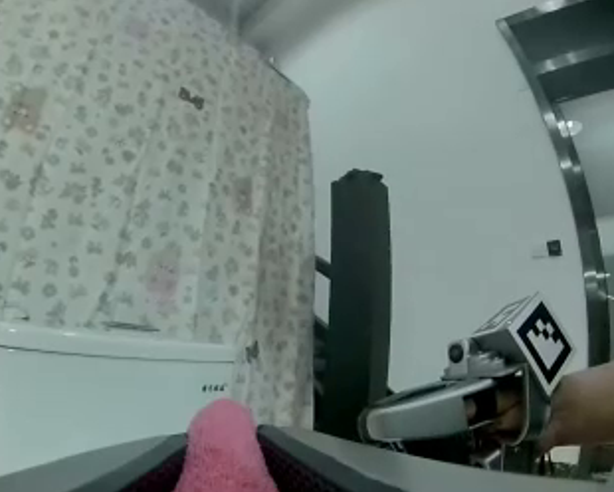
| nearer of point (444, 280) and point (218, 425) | Point (218, 425). |
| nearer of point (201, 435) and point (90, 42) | Point (201, 435). |
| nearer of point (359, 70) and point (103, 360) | Point (103, 360). |
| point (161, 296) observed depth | 60.1 cm. |
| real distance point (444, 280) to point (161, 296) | 194.5 cm. |
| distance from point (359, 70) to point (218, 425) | 342.2 cm. |
